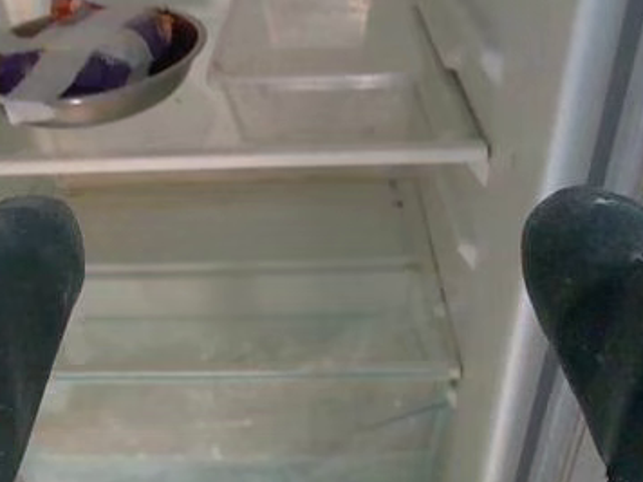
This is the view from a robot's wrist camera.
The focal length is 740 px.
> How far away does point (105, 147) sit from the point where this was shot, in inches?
around 18.1 inches
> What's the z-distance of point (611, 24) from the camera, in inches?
around 11.1 inches
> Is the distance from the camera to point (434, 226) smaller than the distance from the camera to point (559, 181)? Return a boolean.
false
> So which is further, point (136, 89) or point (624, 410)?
point (136, 89)
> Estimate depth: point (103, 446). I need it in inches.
around 24.4 inches
